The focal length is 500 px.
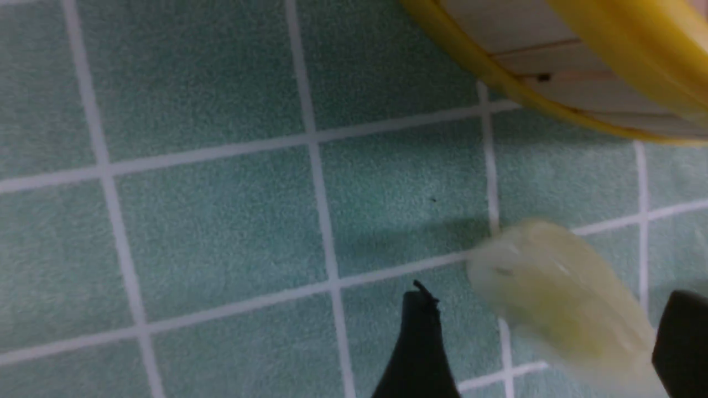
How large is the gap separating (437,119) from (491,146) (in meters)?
0.019

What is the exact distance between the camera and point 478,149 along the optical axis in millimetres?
144

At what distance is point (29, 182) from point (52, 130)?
0.045 feet

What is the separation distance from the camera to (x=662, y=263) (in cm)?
16.7

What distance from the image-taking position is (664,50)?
8.2 centimetres

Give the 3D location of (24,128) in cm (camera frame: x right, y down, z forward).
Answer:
(-7.8, -1.8, 11.7)

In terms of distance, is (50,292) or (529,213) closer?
(50,292)

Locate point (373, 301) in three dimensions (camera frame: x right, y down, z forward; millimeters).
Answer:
(5, 28, 144)

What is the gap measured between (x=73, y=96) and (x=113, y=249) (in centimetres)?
3.8

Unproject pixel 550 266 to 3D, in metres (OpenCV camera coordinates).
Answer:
(0.056, 0.018, 0.146)

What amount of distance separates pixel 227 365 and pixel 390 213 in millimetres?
62

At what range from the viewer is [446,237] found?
146 millimetres

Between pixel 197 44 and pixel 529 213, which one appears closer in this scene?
pixel 197 44

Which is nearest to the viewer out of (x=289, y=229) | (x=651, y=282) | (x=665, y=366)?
(x=665, y=366)

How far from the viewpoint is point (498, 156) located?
0.146 meters

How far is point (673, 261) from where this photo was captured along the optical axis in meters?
0.168

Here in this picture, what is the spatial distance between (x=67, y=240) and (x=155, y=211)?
0.071 feet

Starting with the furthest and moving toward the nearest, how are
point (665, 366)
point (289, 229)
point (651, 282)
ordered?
point (651, 282)
point (289, 229)
point (665, 366)

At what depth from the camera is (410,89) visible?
135 mm

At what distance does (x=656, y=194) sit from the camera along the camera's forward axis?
6.37 inches

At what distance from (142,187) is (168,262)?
0.021 m

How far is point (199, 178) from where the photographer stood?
0.128 meters

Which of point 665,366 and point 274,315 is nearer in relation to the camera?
point 665,366
